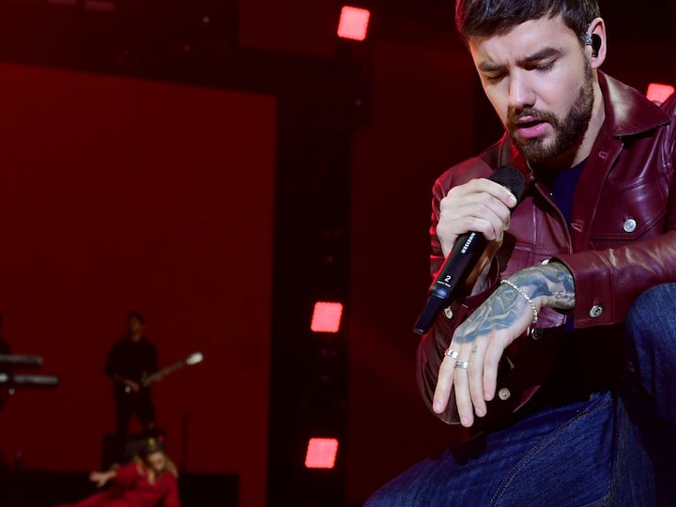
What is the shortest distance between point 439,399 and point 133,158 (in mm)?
8039

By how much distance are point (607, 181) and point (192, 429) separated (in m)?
7.84

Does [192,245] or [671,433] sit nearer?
[671,433]

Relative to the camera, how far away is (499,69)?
1411 millimetres

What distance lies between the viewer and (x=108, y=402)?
29.3 feet

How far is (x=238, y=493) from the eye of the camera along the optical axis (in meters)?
7.66

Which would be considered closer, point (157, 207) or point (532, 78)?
point (532, 78)

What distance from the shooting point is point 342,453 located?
7.36 m

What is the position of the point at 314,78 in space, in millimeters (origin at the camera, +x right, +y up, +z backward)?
(-140, 1112, -8094)

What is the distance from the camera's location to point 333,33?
8.34 meters

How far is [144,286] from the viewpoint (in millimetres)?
9002

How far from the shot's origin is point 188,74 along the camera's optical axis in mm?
8406

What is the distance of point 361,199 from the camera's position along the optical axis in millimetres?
9809

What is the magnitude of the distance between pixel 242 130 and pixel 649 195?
8.04 m

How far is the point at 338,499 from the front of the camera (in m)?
7.42

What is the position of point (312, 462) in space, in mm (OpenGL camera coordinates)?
(-151, -1224, -7320)

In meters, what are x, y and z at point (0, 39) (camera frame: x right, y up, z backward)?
(-2.02, 1.28, -7.86)

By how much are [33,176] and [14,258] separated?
58 centimetres

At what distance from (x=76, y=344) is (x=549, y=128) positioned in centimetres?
776

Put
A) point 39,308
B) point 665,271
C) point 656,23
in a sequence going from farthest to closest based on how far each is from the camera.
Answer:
1. point 39,308
2. point 656,23
3. point 665,271

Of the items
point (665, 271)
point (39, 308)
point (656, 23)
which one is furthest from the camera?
point (39, 308)

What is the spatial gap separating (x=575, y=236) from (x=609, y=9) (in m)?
5.63

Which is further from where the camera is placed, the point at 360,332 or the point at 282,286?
the point at 360,332
